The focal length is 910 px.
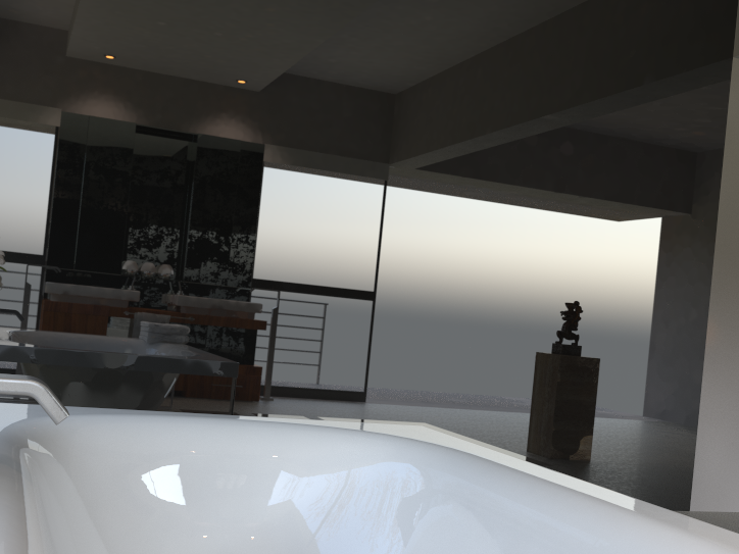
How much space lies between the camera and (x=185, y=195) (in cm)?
364

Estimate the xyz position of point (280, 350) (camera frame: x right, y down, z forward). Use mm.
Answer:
(-375, 309, 3785)

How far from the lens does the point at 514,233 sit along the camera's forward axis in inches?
166

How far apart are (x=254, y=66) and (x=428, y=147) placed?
842 mm

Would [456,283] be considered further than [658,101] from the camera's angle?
No

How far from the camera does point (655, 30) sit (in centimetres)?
451

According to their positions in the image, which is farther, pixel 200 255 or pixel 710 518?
pixel 710 518

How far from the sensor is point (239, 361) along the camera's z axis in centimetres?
372

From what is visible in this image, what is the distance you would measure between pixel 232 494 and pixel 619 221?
2765 mm

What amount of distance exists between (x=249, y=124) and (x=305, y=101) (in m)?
0.27

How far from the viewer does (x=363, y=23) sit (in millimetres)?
3939

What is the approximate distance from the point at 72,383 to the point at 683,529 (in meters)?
2.56

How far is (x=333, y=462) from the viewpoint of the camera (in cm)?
236

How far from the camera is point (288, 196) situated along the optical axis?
12.5 ft

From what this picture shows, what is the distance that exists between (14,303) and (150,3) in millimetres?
1290

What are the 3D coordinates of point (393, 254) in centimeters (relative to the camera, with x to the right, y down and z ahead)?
(10, -10, 398)

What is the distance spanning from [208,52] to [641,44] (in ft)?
7.01

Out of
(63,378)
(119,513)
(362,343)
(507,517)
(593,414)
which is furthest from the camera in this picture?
(593,414)

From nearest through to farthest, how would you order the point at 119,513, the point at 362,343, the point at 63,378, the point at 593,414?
the point at 119,513
the point at 63,378
the point at 362,343
the point at 593,414

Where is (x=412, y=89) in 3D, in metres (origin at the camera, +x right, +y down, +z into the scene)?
(0.19, -0.82, 4.02)

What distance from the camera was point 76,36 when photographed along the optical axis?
11.4ft

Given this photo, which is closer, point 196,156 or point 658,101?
point 196,156

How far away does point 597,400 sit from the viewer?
4.38 m
